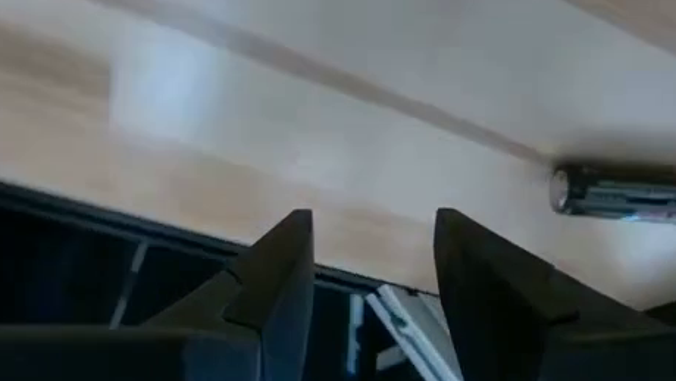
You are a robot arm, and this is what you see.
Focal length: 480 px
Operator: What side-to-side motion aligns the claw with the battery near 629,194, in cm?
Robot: Right by 7.4 cm.
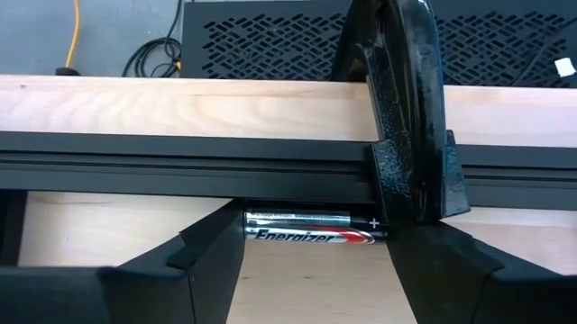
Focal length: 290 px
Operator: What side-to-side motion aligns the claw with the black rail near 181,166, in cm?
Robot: Left by 4.1 cm.
